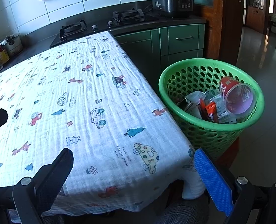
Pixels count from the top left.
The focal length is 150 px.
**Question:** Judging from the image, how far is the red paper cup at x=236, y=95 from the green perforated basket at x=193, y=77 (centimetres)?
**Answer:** They're about 16 cm apart.

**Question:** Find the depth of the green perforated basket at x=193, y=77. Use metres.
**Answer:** Roughly 0.45 m from the viewpoint.

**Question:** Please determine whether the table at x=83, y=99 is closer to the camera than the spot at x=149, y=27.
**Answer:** Yep

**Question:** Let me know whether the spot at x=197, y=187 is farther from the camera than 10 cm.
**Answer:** Yep

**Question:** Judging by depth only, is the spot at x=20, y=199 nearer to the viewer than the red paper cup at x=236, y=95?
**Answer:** Yep

